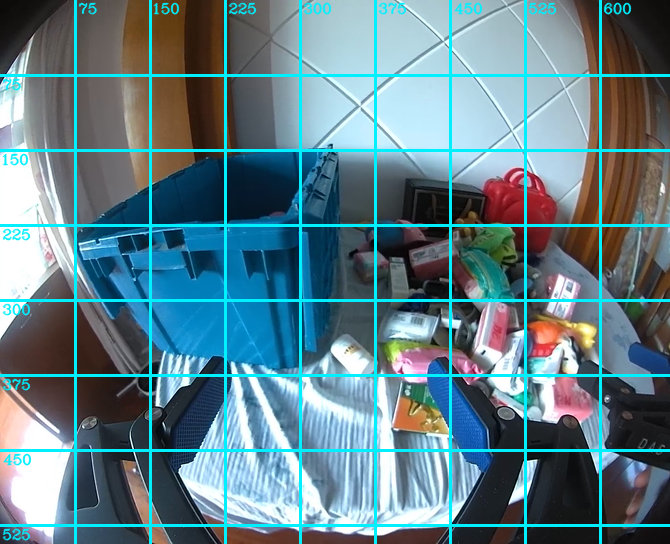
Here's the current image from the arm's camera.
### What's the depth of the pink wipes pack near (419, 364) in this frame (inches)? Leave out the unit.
14.1

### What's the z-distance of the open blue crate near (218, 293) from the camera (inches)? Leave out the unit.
12.8

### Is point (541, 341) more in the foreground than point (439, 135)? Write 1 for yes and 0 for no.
1

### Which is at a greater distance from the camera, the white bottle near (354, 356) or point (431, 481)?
white bottle near (354, 356)

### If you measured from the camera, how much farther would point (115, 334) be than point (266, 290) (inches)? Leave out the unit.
28.0

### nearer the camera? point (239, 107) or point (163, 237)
point (163, 237)

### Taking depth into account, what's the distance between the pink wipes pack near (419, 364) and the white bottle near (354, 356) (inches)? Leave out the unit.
4.4

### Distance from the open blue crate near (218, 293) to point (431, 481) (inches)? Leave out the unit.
15.9

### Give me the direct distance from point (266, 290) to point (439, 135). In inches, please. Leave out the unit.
32.9

